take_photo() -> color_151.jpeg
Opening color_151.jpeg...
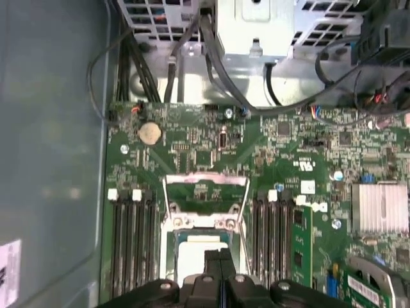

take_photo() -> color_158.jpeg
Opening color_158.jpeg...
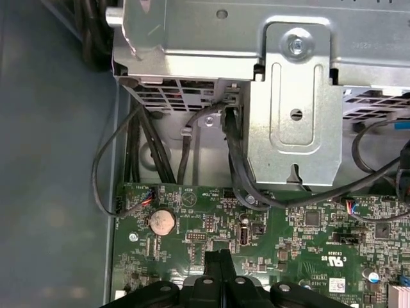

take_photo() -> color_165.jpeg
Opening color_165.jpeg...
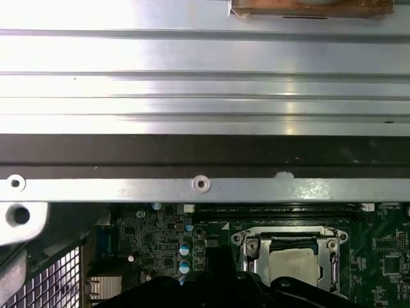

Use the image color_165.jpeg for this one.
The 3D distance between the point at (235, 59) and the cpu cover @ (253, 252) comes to 177 millimeters.
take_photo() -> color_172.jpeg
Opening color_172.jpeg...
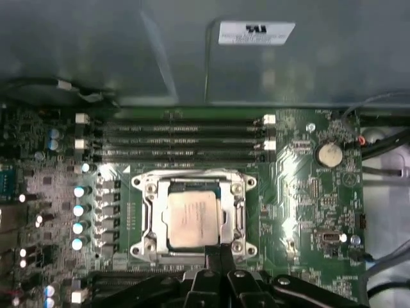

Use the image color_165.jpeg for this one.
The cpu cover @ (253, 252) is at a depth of 214 millimeters.
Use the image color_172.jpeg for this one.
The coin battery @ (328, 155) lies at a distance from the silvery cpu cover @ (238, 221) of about 92 millimeters.
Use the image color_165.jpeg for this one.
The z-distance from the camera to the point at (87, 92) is 244 millimeters.
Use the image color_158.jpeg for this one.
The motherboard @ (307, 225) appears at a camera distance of 208 millimeters.
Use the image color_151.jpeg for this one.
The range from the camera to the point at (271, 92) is 240 millimeters.
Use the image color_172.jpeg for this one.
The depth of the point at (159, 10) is 92 millimeters.
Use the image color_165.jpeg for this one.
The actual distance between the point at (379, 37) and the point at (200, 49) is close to 181 millimeters.
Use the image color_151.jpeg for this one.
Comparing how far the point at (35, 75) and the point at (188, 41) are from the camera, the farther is the point at (188, 41).
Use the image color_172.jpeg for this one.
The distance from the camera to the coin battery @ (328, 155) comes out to 209 millimeters.
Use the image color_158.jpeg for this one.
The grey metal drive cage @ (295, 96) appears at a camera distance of 130 millimeters.
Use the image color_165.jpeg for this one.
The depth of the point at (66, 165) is 70 millimeters.
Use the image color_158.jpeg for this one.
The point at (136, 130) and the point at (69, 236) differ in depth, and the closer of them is the point at (69, 236).
